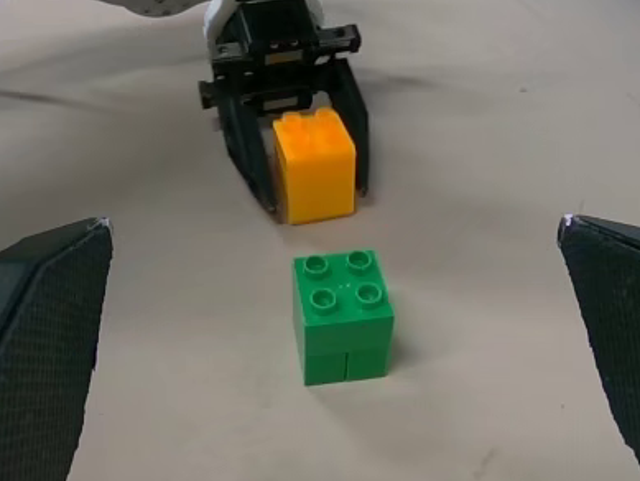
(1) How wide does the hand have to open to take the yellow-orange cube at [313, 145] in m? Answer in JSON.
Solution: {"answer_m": 0.036}
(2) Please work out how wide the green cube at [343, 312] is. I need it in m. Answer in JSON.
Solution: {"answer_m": 0.034}
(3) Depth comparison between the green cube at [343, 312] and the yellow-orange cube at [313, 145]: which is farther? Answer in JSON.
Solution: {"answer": "yellow-orange cube"}
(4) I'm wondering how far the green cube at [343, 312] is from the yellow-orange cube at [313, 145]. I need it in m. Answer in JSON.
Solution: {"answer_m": 0.092}
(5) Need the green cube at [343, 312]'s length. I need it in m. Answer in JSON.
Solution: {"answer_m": 0.048}
